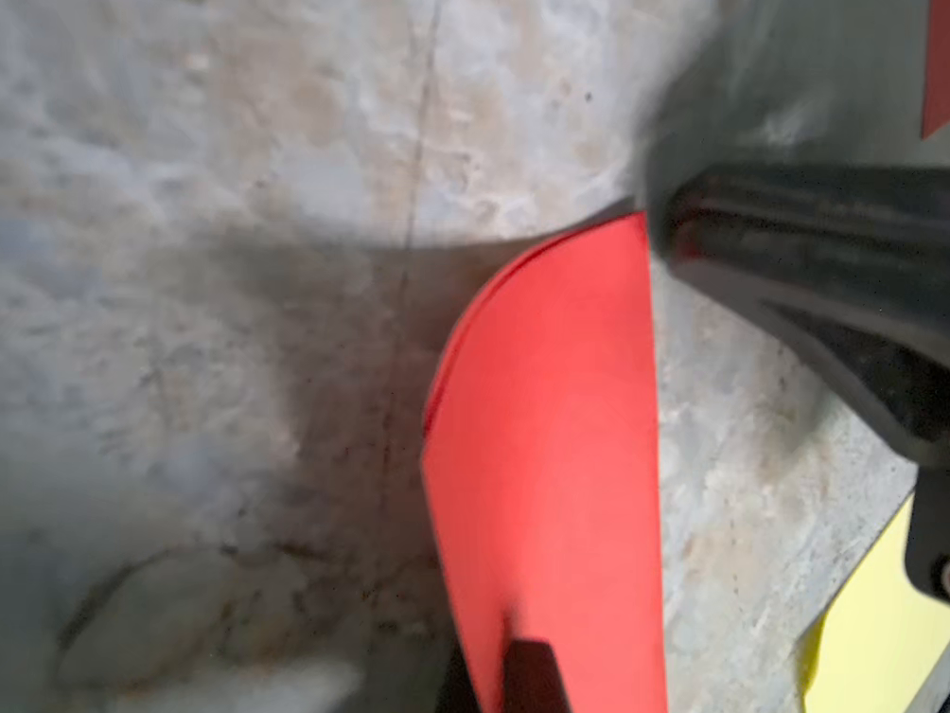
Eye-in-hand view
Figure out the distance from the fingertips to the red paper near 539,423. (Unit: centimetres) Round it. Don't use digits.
Four centimetres.
